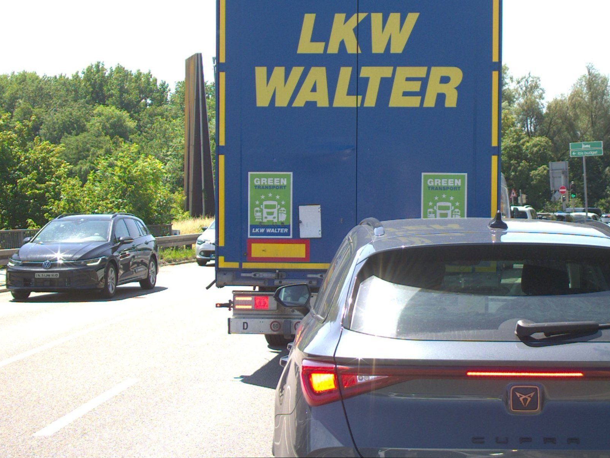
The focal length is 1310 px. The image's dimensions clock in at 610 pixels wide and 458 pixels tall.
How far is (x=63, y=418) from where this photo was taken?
9524mm

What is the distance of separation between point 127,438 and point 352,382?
4.63m

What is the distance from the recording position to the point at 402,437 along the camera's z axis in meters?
4.25

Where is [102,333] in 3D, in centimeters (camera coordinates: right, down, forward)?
(-251, 129, 1619)

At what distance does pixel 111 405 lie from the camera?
33.0ft

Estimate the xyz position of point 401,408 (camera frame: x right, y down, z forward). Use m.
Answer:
(0.31, 0.58, 4.27)

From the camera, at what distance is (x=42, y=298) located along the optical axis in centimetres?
2268

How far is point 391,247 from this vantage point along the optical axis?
197 inches

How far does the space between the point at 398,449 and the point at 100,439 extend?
15.8ft

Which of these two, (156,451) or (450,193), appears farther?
(450,193)

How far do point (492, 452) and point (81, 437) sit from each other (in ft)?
16.3

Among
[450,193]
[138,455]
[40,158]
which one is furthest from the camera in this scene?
[40,158]

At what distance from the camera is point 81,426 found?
914cm

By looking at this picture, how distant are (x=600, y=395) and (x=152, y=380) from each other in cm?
780

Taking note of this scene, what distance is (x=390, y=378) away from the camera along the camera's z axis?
13.8 ft

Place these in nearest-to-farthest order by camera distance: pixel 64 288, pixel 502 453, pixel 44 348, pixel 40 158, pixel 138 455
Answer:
pixel 502 453
pixel 138 455
pixel 44 348
pixel 64 288
pixel 40 158

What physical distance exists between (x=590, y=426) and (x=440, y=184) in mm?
7323

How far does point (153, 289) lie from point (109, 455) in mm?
17052

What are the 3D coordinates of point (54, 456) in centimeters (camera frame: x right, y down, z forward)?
(-154, 139, 804)

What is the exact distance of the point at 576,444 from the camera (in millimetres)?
4178

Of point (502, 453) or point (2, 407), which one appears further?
point (2, 407)

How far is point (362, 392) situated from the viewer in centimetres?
432

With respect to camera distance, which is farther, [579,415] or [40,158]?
[40,158]
